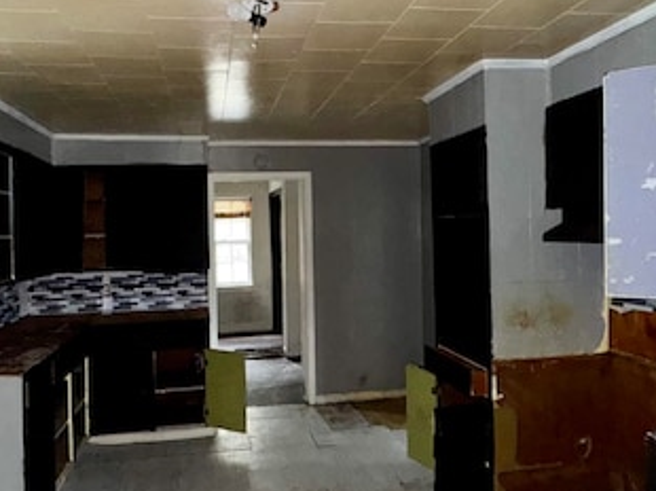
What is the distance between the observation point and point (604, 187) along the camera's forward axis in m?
2.58

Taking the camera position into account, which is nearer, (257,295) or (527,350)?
(527,350)

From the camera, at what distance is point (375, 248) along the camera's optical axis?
6115 millimetres

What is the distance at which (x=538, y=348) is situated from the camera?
3.33 metres

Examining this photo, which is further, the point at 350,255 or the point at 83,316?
the point at 350,255

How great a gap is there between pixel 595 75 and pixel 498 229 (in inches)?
34.3

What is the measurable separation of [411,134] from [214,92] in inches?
97.3

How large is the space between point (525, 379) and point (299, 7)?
217cm

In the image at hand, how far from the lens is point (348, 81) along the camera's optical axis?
361cm

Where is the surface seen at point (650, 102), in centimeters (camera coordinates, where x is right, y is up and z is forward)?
(117, 53, 236)

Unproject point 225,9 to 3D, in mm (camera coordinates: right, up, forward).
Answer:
(-401, 910, 2348)

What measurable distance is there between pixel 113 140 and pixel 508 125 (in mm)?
3189

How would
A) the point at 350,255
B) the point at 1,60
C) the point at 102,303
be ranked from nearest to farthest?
1. the point at 1,60
2. the point at 102,303
3. the point at 350,255

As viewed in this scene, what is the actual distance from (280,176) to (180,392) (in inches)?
88.2

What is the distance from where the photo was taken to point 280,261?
9265 millimetres

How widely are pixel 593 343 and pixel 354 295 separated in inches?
115

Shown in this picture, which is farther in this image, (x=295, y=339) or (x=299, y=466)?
(x=295, y=339)

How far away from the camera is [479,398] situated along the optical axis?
132 inches

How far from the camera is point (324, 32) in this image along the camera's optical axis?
2679 mm

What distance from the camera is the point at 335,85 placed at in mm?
3698

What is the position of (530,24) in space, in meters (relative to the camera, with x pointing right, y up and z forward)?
(0.86, 0.96, 2.73)

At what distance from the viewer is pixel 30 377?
3.17m

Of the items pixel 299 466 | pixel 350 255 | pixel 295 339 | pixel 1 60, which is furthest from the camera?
pixel 295 339
